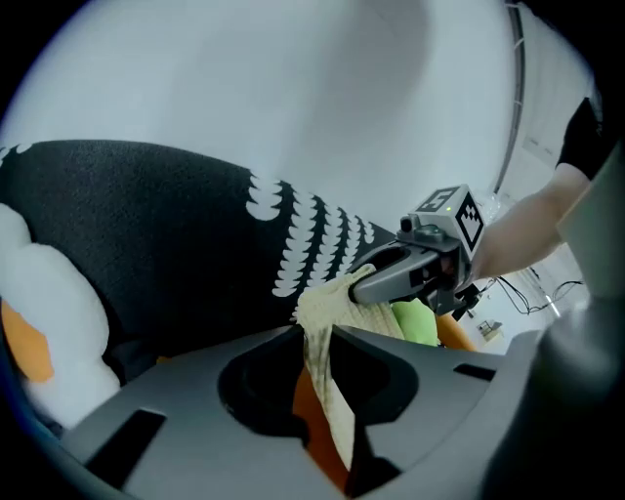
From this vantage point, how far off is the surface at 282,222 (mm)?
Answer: I'd say 210 mm.
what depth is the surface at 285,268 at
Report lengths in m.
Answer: I'd estimate 0.241 m.
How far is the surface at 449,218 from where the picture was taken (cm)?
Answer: Looks like 12.2 cm.
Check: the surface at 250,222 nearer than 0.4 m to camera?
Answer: Yes
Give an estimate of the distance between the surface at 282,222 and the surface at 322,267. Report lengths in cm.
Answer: I'd say 12.7 cm.
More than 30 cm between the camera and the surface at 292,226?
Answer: No
